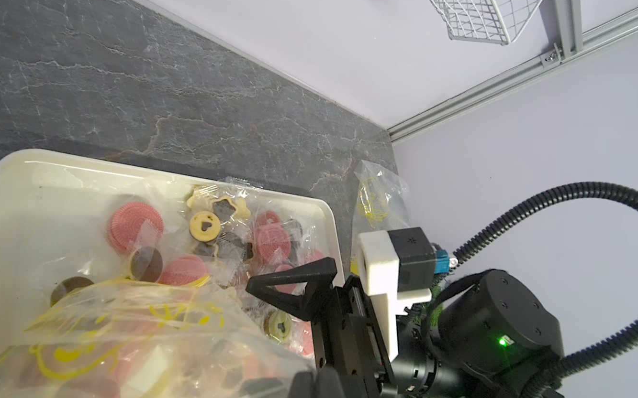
camera-to-point at column 11, row 267 distance (cm): 21.7
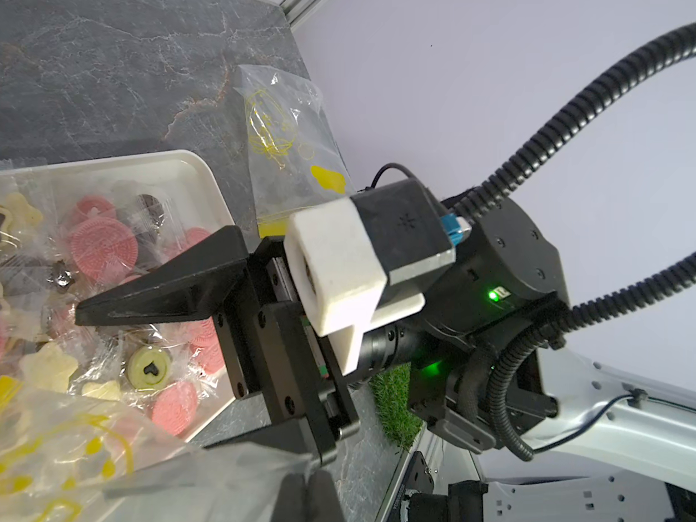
camera-to-point at column 672, row 192 distance (cm): 60.8
